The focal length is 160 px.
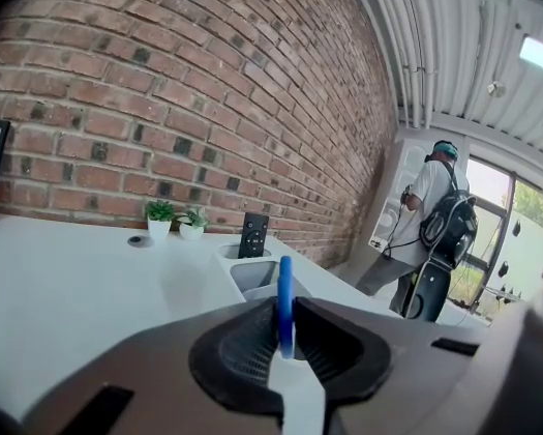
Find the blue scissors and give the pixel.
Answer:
[283,303]

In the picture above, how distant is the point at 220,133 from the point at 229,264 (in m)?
0.401

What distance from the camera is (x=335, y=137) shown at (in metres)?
0.793

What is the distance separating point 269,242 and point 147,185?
435 millimetres

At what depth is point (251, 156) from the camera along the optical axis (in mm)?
516

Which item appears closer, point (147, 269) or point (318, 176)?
point (147, 269)

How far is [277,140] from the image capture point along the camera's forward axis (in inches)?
21.96

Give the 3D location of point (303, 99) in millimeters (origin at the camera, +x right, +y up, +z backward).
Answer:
(124, 492, -555)

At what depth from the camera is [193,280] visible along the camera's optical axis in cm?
26.1

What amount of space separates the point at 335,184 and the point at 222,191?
0.776 m

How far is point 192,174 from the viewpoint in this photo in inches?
16.30

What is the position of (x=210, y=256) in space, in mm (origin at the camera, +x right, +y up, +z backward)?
(-148, -93, -362)

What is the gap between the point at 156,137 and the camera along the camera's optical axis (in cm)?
31.8

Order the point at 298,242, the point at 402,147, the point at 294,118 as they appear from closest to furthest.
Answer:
the point at 294,118 < the point at 298,242 < the point at 402,147

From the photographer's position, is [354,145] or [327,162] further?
[354,145]

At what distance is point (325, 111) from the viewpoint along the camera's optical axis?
0.661 meters

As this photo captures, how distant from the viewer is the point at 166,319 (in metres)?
0.165

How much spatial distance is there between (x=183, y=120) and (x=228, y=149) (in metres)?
0.151

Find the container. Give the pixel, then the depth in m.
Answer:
(248, 272), 0.199 m
